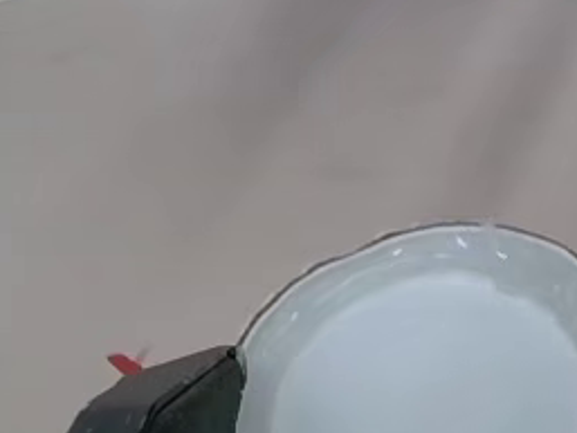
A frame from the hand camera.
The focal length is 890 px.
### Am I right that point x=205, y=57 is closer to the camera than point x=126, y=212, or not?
no

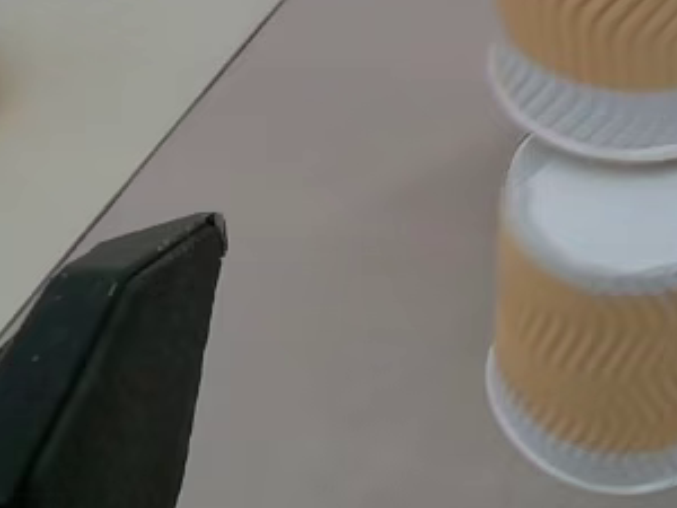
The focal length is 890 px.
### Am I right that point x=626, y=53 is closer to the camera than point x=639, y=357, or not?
yes

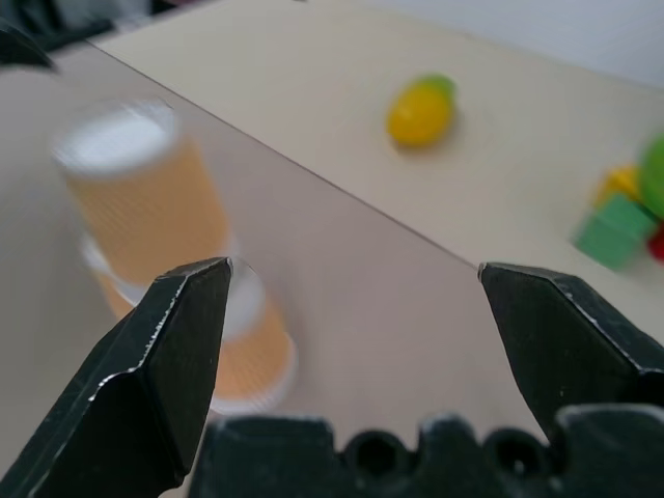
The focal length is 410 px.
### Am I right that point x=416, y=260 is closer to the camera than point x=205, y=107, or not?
yes

